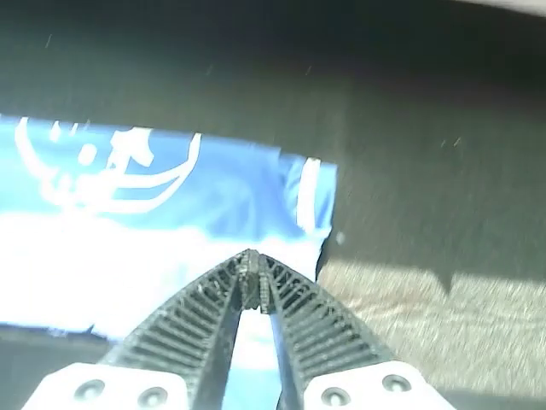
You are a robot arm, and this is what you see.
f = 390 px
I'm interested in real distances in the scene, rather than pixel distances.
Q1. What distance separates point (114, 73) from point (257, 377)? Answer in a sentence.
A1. Measured point to point, point (114, 73) and point (257, 377) are 0.285 m apart.

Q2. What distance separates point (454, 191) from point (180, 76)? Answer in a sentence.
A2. Measured point to point, point (454, 191) and point (180, 76) are 0.266 m apart.

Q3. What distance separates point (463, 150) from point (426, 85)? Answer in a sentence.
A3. Measured point to point, point (463, 150) and point (426, 85) are 0.070 m apart.

